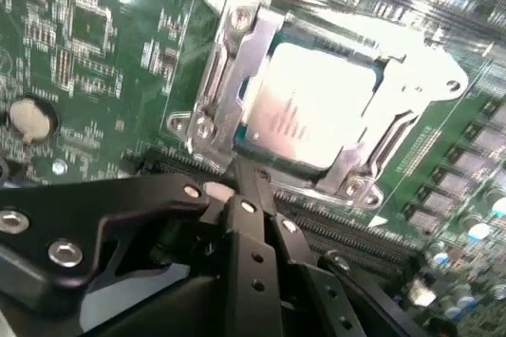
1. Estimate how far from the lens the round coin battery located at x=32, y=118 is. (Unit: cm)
About 17.5 cm.
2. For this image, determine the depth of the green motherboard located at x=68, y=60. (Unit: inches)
About 6.4 in.
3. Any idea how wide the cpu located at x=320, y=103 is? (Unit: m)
About 0.043 m.
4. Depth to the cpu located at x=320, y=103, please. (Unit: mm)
About 144 mm.
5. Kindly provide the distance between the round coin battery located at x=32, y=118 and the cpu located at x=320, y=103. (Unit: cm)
About 13.0 cm.
